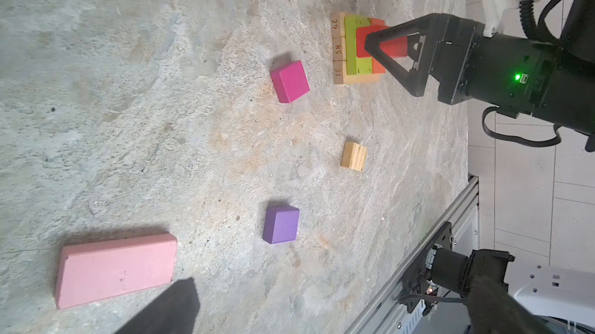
Centering the tool tip on the small tan cube near 355,152 calls for a sideways translation of 3.0 cm right.
Measured from the fingertips, the lime green block near 358,65 is 26.1 cm away.
With the gripper as reference, the pink block near 111,268 sits to the left.
